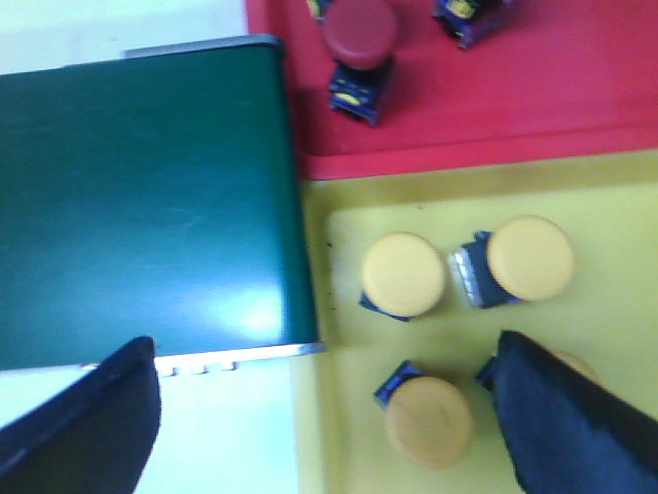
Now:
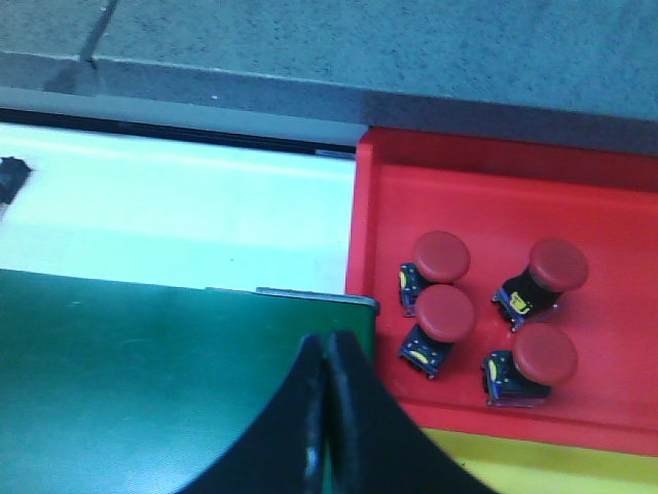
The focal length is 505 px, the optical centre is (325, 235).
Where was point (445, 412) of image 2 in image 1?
[387, 155]
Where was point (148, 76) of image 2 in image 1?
out of view
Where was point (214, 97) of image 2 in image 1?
out of view
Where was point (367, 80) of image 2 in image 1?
out of view
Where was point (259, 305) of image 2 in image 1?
[128, 73]
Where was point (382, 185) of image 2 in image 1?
out of view
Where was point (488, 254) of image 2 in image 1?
out of view
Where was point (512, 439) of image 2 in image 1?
[467, 168]
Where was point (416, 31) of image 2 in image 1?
out of view
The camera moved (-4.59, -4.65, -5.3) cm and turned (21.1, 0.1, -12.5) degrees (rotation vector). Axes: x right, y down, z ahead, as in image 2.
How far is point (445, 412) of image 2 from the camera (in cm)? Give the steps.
Same point in image 1: (387, 155)
Lens distortion: small
Corrected for the turn = (387, 155) rotated by (-21.1, -0.1, 12.5) degrees = (382, 357)
Parallax in x = 382 - 445 = -63 px
Pixels from centre = 382 - 325 = 57 px
Depth = (focal length · move right - pixels from centre · move ahead) / parallax = (505 · (-4.59) - 57 · (-5.3)) / (-63) = (-2317.95 - (-302.1)) / (-63) = -2015.85 / (-63) = 32.0 cm
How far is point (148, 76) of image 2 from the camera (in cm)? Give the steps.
Same point in image 1: out of view, so can't triangulate
Depth ≈ 40.6 cm
